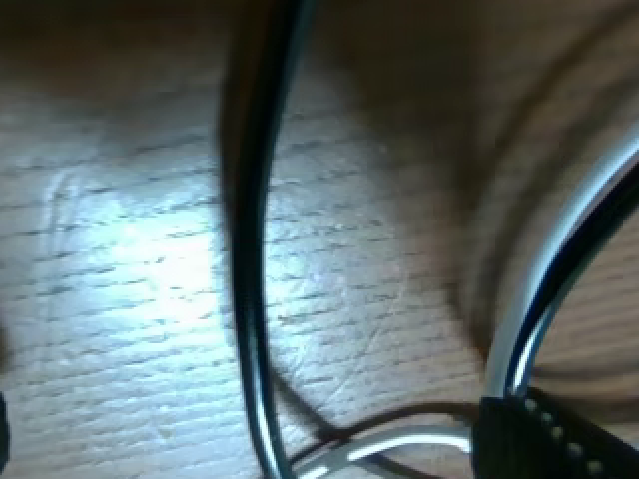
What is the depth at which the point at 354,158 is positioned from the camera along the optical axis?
93 mm

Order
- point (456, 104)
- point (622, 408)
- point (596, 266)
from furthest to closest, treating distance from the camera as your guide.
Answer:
point (622, 408)
point (596, 266)
point (456, 104)

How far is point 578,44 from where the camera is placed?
0.09 m

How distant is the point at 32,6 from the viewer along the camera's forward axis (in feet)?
0.23

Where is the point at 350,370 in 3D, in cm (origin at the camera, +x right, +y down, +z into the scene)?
(0.5, 2.3, 11.8)

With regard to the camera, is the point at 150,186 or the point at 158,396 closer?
the point at 150,186

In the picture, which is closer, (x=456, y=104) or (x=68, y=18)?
(x=68, y=18)

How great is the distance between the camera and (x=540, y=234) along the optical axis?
111mm

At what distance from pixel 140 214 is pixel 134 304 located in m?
0.02

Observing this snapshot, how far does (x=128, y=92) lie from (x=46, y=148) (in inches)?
0.52

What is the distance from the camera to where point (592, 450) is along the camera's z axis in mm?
79

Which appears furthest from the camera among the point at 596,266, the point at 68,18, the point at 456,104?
the point at 596,266

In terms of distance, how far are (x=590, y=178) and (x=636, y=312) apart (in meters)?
0.04

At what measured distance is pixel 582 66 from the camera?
0.09 meters

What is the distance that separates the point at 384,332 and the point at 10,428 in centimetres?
6.5

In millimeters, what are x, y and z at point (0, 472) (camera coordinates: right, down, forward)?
(-51, 38, 101)

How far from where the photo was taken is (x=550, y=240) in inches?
3.99

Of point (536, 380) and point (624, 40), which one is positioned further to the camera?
point (536, 380)

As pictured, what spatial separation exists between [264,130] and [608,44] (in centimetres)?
5.0

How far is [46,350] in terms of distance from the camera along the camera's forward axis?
0.10 meters

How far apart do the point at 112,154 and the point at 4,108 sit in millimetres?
15

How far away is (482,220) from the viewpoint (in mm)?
106

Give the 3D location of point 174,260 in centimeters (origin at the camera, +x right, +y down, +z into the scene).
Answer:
(-2.2, 0.3, 9.5)
